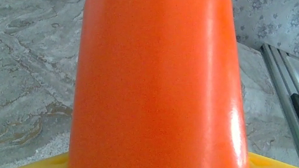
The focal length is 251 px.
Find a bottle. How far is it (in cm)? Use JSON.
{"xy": [158, 96], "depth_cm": 5.8}
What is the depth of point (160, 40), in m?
0.06
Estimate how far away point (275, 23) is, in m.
0.67
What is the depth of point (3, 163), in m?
0.23
